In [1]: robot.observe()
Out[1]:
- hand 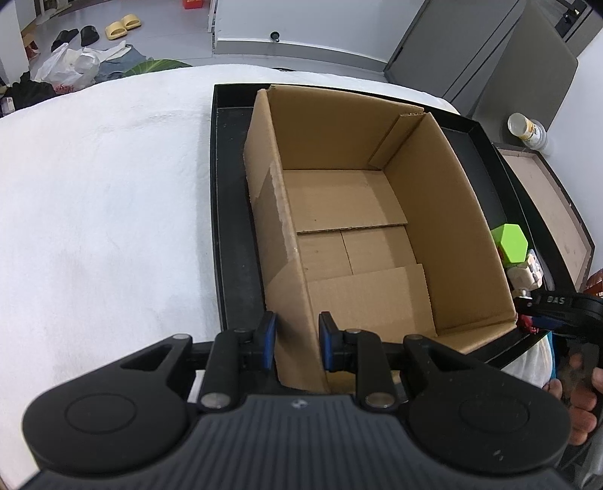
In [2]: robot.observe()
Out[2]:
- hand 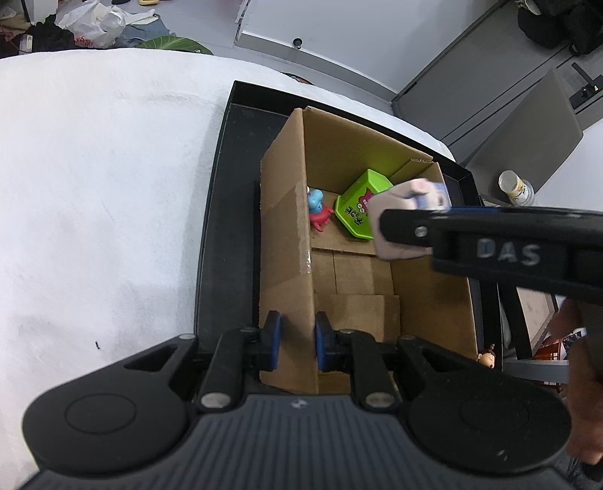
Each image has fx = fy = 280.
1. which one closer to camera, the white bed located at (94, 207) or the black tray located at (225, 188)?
The white bed.
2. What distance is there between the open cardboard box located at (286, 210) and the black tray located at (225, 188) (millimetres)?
About 109mm.
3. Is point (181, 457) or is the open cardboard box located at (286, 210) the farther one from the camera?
The open cardboard box located at (286, 210).
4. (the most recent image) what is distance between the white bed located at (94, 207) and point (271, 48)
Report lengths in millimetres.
About 1276mm.
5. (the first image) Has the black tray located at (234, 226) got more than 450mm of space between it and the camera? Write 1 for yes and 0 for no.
0
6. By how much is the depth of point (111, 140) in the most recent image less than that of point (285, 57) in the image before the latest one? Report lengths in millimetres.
917mm.
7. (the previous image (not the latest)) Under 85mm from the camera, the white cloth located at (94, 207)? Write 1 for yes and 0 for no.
0
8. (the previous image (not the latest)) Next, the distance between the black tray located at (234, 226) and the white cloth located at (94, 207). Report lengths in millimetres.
About 140mm.
